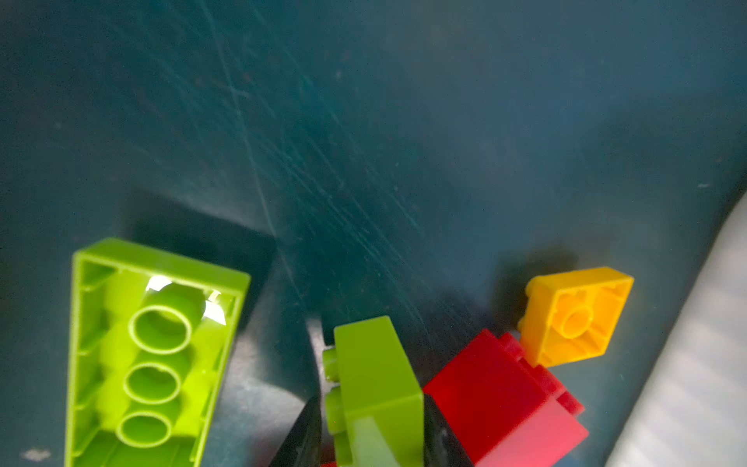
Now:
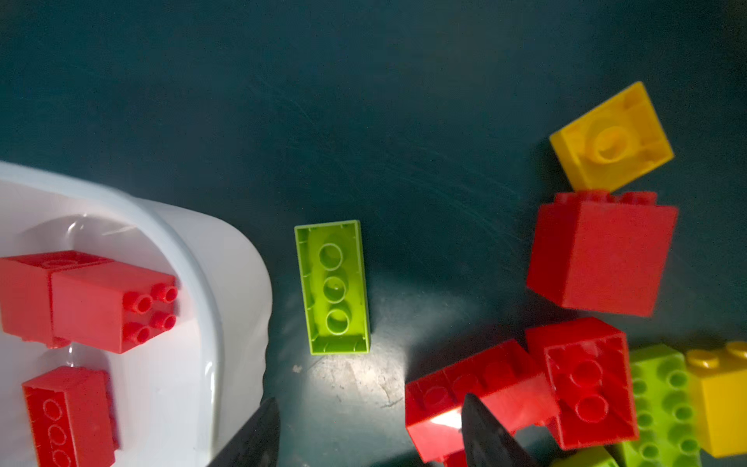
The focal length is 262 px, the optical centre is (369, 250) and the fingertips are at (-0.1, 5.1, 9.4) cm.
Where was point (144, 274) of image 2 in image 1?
out of view
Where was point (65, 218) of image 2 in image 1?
out of view
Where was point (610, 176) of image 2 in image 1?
[556, 348]
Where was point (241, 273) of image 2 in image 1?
out of view
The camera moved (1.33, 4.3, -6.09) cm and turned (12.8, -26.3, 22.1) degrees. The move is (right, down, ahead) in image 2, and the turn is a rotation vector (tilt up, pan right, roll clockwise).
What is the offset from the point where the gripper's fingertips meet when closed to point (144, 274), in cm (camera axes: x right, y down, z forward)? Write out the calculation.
Same point in image 1: out of view, so can't triangulate
Depth ≈ 15.1 cm
Right of the camera = (x - centre x) · depth / focal length = (144 - 369) · 15.1 / 262 = -13.0 cm
Down from the camera = (y - centre y) · depth / focal length = (274 - 250) · 15.1 / 262 = 1.4 cm
Offset = (right, down, depth) - fingertips = (-13.0, 1.4, 15.1) - (-0.1, 5.1, 9.4) = (-12.9, -3.7, 5.7) cm
Between the fingers? no
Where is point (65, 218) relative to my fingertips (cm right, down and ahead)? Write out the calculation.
Same point in image 1: out of view, so can't triangulate
Depth ≈ 15.5 cm
Right of the camera = (x - centre x) · depth / focal length = (65 - 369) · 15.5 / 262 = -18.0 cm
Down from the camera = (y - centre y) · depth / focal length = (218 - 250) · 15.5 / 262 = -1.9 cm
Offset = (right, down, depth) - fingertips = (-18.0, -1.9, 15.5) - (-0.1, 5.1, 9.4) = (-17.9, -7.0, 6.1) cm
Between the fingers? no
